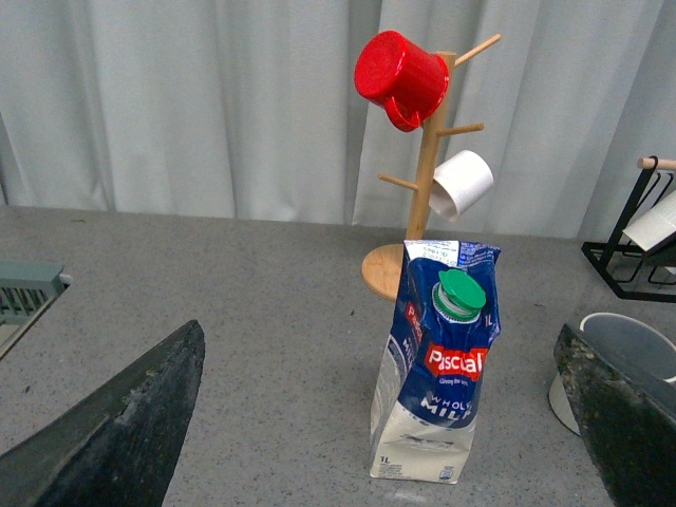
Locate the red mug and estimate the distance from the camera (millimetres). -> (398, 75), 386 mm
What's the z-distance of the milk from the camera? Use millimetres. Just the number. -> 254
Depth reading at the point at (74, 53)? Use millimetres. Just the number. -> 595
